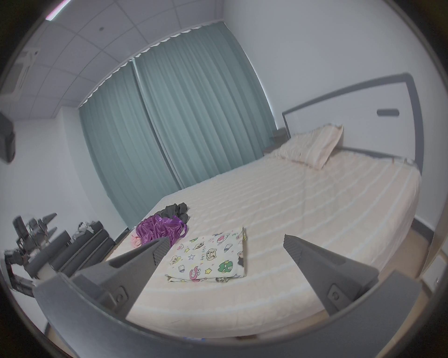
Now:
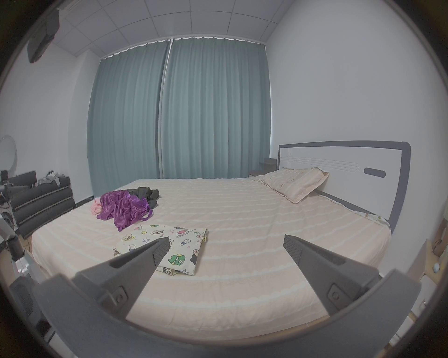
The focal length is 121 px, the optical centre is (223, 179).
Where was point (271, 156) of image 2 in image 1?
[278, 127]
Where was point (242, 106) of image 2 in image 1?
[230, 89]
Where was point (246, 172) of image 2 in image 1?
[259, 152]
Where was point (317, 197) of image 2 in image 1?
[339, 155]
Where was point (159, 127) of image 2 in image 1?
[161, 143]
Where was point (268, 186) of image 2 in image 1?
[286, 159]
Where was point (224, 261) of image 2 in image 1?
[269, 254]
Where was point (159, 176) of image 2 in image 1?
[180, 187]
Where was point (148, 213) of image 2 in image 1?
[183, 229]
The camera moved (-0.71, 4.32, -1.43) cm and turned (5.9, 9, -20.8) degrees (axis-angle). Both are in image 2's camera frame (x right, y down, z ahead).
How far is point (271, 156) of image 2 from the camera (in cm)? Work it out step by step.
Match in image 1: (278, 127)
Lens distortion: too large to triangulate
Depth by eye ≈ 186.2 cm
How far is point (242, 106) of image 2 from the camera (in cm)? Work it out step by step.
Match in image 1: (230, 89)
Lens distortion: too large to triangulate
Depth by eye ≈ 168.7 cm
